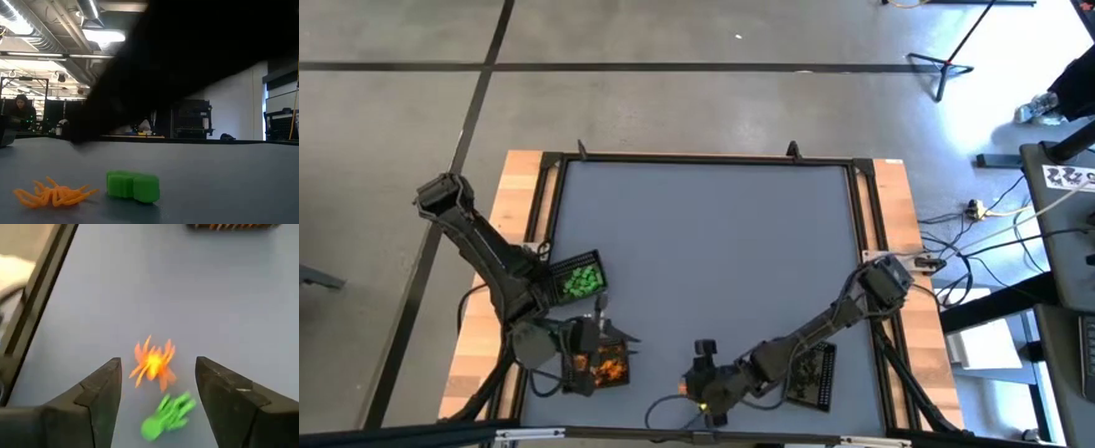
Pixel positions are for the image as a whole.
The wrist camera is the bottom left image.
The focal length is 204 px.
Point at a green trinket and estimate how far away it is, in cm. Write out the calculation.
Location: (169, 413)
Opposite edges: (157, 408), (181, 427)
Size in pixels = sqrt((181 - 157)^2 + (427 - 408)^2) = 31 px
Actual size: about 1.8 cm
Distance = focal length * actual size / size in pixels = 204 * 1.8 / 31 = 11.8 cm
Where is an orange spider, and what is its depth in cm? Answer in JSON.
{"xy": [153, 364], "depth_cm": 13.7}
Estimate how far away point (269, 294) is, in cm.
16.7
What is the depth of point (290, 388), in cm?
13.7
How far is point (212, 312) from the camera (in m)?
0.160
